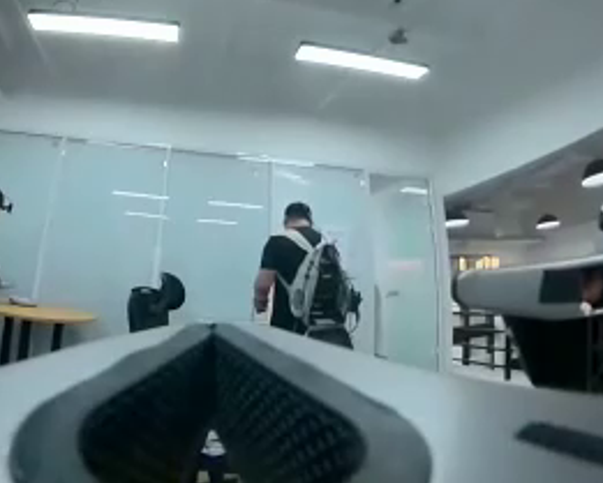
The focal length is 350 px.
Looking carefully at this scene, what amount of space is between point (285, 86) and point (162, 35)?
181.0cm

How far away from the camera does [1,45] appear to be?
93.31 inches

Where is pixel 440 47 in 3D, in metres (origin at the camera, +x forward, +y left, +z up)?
(3.496, -1.634, 2.028)

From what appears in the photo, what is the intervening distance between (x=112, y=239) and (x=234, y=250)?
3.656 feet

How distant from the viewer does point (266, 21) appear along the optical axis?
293.3 centimetres

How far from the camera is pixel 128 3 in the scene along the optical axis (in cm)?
240.7

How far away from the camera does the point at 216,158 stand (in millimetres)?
3235

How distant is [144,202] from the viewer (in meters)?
2.917

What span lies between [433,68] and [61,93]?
4258mm

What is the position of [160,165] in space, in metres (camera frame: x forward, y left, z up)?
(3.013, 1.302, 0.690)

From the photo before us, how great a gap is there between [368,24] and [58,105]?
10.413 feet

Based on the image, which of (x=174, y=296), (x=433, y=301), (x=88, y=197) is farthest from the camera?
(x=433, y=301)

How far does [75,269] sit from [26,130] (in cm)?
145.9

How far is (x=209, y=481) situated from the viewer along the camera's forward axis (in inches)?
48.36

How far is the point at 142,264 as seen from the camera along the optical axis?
2855 mm

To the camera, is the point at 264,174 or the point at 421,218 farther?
the point at 421,218

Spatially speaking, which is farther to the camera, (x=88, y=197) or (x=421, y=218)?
(x=421, y=218)

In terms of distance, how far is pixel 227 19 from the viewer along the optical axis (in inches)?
111.42

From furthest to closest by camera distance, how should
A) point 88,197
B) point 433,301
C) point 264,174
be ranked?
point 433,301 > point 264,174 > point 88,197

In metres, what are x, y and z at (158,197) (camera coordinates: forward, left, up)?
(2.972, 1.288, 0.371)

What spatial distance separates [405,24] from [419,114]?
1.335 metres

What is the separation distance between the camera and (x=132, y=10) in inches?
98.12
